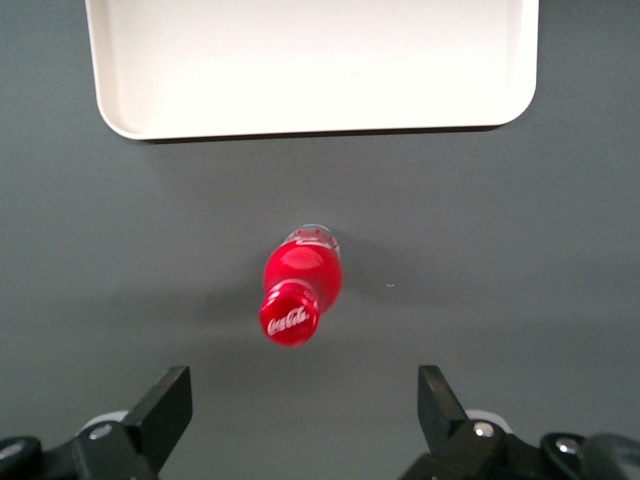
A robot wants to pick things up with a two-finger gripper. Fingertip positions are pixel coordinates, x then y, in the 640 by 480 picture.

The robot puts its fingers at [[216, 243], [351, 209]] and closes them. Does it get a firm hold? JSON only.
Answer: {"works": false, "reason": "misses"}

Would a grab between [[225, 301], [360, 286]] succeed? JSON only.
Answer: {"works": true}

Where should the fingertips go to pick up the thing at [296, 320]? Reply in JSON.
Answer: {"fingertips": [[251, 275], [342, 305]]}

